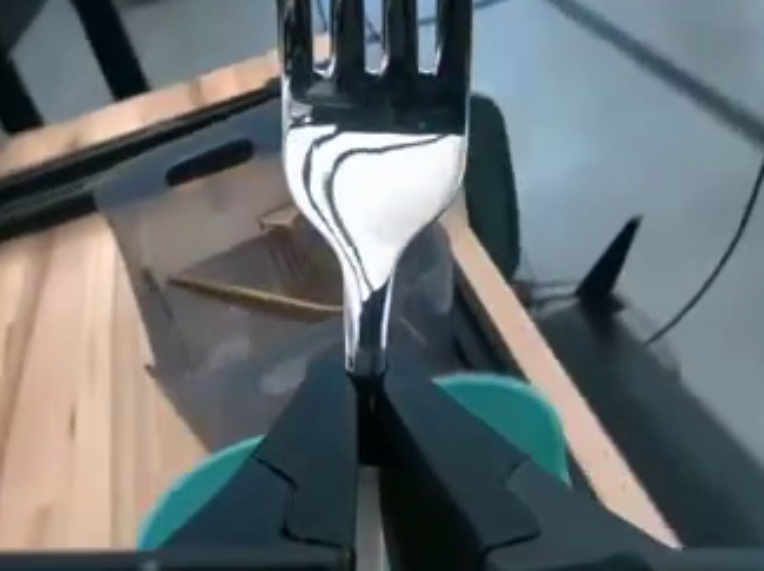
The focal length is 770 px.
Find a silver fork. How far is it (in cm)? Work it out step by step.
Location: (377, 118)
Edge pixels: (283, 105), (466, 105)
Size in the image = 466 - 283 = 183 px
Physical size ≈ 2.4 cm
Depth = focal length · physical size / size in the image = 770 · 2.4 / 183 = 10.1 cm
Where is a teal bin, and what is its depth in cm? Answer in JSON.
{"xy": [501, 400], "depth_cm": 25.8}
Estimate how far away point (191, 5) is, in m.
3.405
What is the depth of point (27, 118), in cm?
101.4
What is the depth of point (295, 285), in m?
0.445
